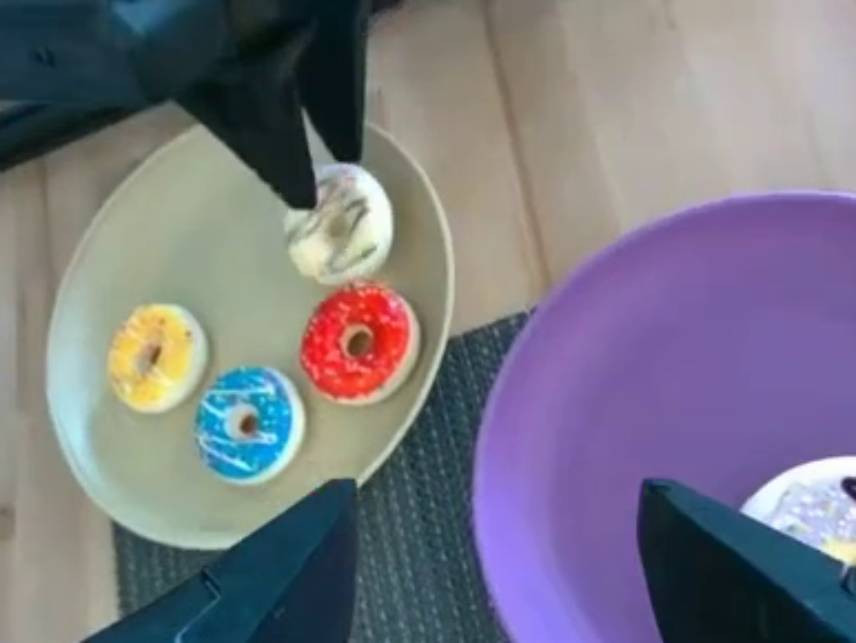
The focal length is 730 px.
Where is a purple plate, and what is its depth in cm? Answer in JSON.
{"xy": [795, 329], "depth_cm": 25.2}
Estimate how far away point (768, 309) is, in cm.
25.4
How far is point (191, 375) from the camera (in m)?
0.316
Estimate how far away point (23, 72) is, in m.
0.179
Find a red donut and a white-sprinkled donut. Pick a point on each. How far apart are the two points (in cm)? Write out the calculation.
Red donut: pixel (362, 331), depth ≈ 29.1 cm
White-sprinkled donut: pixel (249, 411), depth ≈ 29.7 cm
Gap in the image plane ≈ 5.7 cm
Depth gap = 29.7 − 29.1 = 0.6 cm
Straight-line distance = √(gap in the image plane² + depth gap²) = √(5.7² + 0.6²) = 5.7 cm
